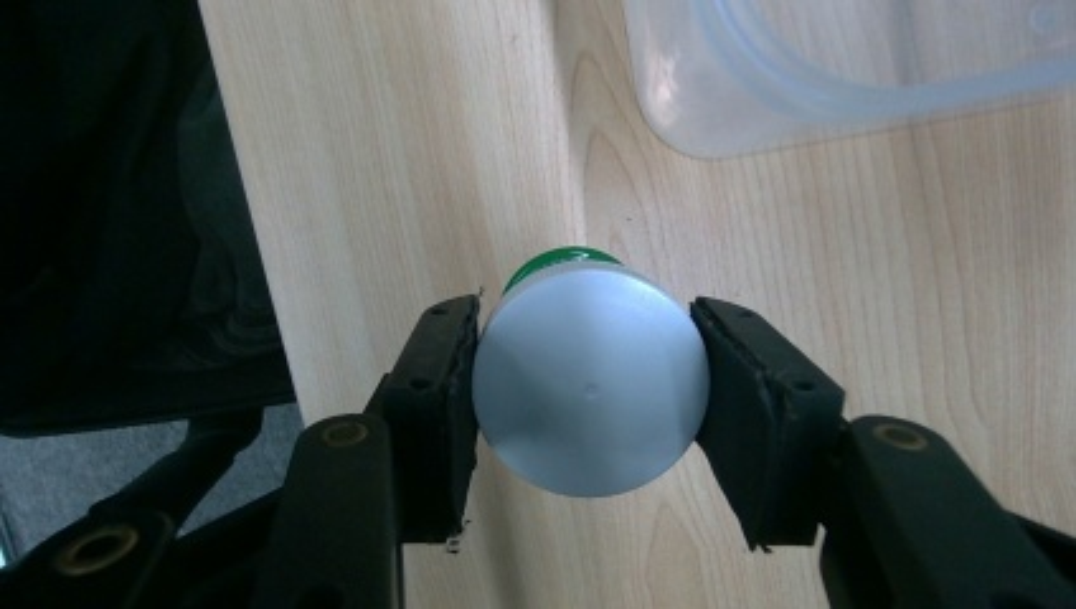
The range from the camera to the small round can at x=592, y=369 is 3.4in.
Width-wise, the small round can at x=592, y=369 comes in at 1.5in.
